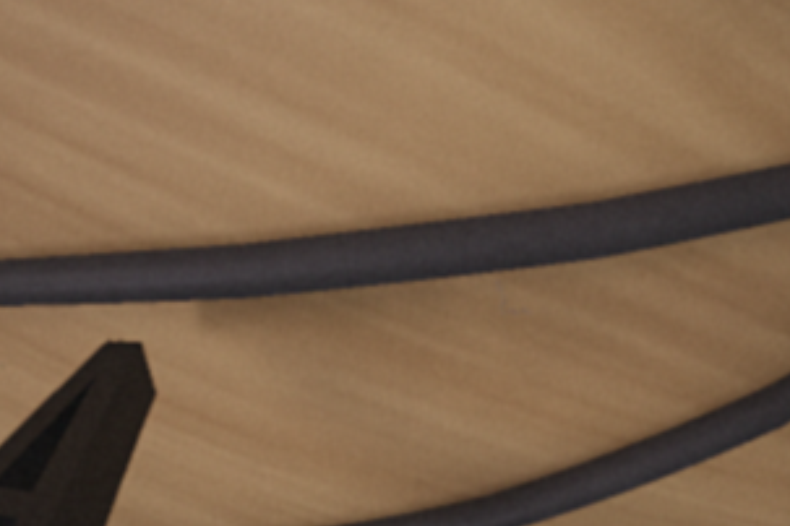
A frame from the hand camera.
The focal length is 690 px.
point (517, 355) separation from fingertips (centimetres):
1.4
